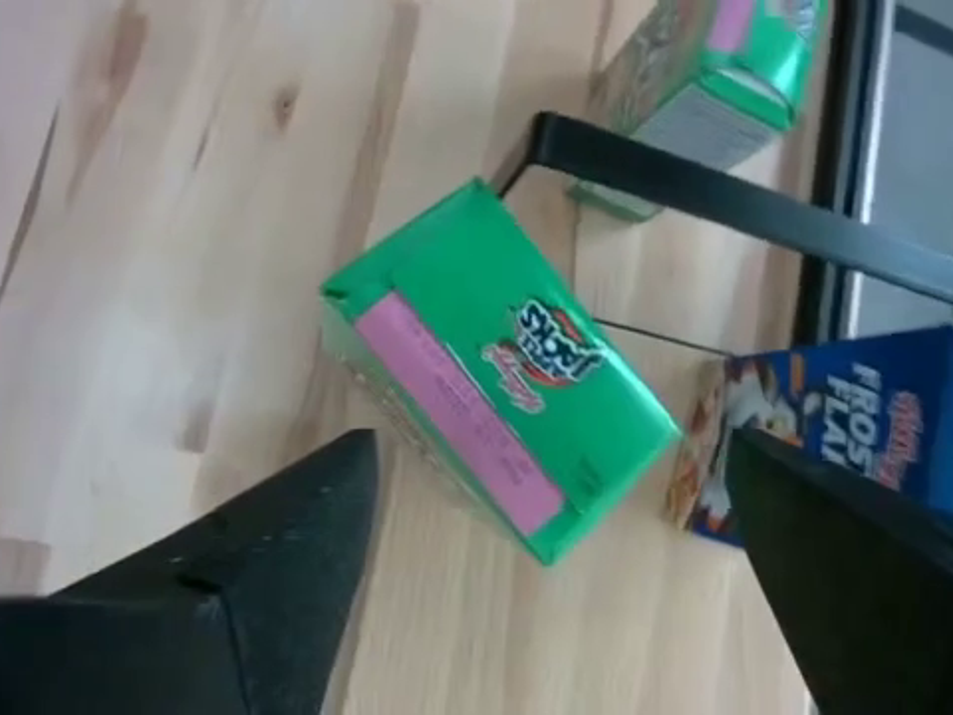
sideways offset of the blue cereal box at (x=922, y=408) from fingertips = right 10.0 cm
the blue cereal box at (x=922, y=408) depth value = 17.0 cm
